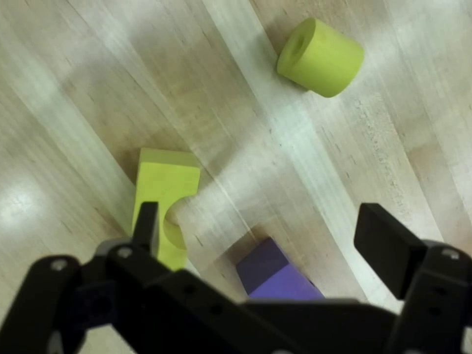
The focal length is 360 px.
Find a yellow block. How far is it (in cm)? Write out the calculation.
Location: (320, 60)
Edges: (288, 40), (353, 77)
Size in pixels = sqrt((353 - 288)^2 + (77 - 40)^2) = 75 px
Actual size ≈ 4.7 cm
Distance from the camera = focal length * actual size / size in pixels = 360 * 4.7 / 75 = 22.6 cm
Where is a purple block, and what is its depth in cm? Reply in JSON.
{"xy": [272, 279], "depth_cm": 24.6}
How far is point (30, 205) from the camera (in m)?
0.252
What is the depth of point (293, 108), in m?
0.253
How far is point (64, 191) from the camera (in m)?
0.251
